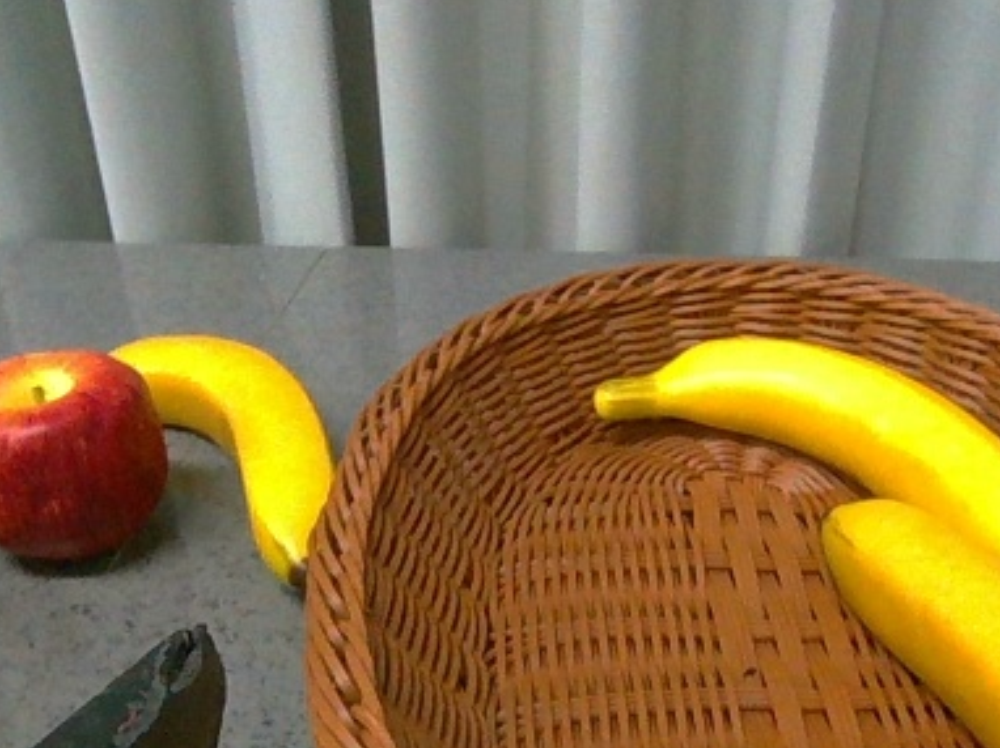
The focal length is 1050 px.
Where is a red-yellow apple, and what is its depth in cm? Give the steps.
Location: (51, 435)
Endpoints: (36, 355), (70, 558)
Size in the image = sqrt((70 - 36)^2 + (558 - 355)^2) = 206 px
True size: about 7.2 cm
Distance from the camera = focal length * true size / size in the image = 1050 * 7.2 / 206 = 36.7 cm
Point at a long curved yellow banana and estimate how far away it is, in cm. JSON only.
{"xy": [820, 401], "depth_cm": 37.9}
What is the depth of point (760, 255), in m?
0.656
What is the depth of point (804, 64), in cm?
58.8
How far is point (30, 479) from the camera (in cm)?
33.9
